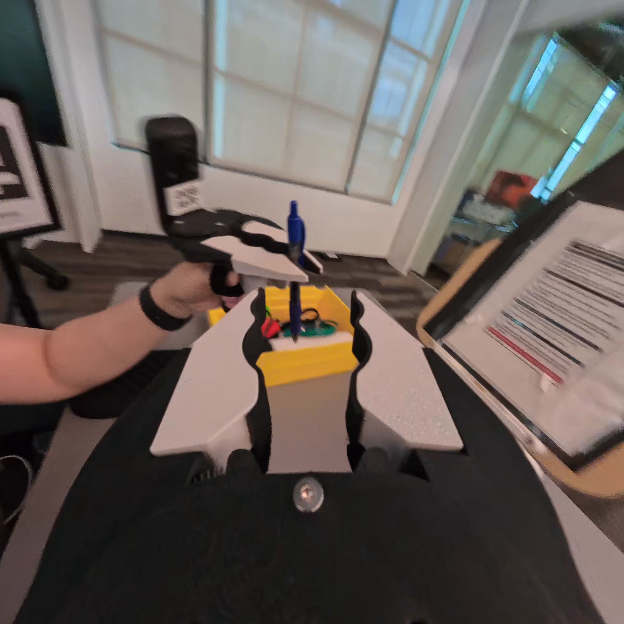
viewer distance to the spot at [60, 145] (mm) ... 995
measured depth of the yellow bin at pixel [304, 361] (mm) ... 484
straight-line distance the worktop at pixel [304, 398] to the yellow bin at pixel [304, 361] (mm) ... 73
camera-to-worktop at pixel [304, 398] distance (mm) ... 494
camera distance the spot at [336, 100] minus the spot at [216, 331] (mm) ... 2478
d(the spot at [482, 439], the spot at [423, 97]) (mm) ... 3835
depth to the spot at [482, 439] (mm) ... 63
